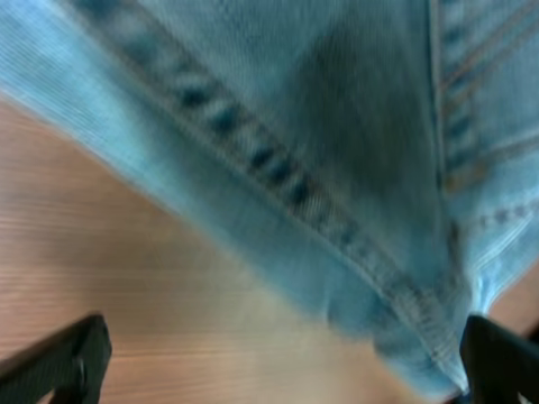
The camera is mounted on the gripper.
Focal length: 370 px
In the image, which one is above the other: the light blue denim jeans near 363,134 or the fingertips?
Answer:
The light blue denim jeans near 363,134.
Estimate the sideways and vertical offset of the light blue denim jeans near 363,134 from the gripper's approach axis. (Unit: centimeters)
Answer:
Right 2.8 cm, up 3.7 cm.
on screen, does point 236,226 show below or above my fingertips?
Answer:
Above.
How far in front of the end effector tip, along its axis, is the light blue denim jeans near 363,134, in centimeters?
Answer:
Around 5.7 cm.
